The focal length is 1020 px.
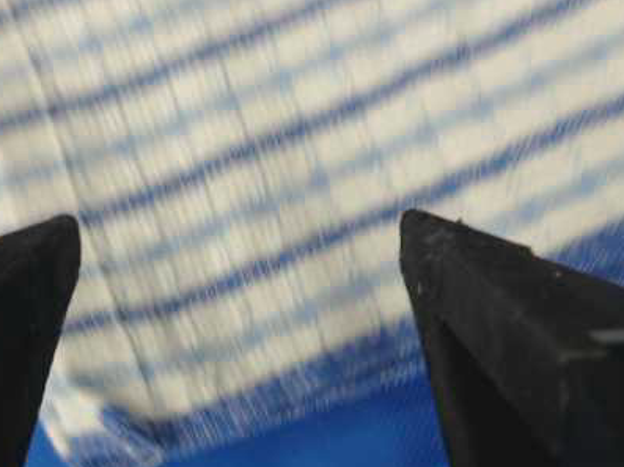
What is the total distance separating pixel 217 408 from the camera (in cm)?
22.7

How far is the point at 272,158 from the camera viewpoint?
9.51 inches

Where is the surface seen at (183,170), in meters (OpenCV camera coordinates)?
(-0.031, -0.015, 0.242)

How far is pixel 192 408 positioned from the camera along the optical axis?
227 millimetres

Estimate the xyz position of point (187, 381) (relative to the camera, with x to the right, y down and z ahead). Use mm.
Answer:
(-28, 33, 229)

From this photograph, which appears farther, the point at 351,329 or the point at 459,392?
the point at 351,329

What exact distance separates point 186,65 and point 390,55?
0.05 metres

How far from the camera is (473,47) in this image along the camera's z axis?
0.789 feet

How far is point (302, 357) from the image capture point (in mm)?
228

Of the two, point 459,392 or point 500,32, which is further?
point 500,32

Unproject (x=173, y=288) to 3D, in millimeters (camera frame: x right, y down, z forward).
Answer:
(-32, 13, 234)

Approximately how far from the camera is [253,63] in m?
0.25

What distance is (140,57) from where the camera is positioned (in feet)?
0.82

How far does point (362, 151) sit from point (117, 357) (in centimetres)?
7.4

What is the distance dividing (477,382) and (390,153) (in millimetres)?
113

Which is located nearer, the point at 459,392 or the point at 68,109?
the point at 459,392

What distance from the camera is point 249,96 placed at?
0.25m

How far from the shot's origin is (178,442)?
0.739ft

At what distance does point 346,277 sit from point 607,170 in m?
0.06

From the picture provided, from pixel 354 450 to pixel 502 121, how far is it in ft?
0.27

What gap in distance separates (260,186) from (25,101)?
0.06m
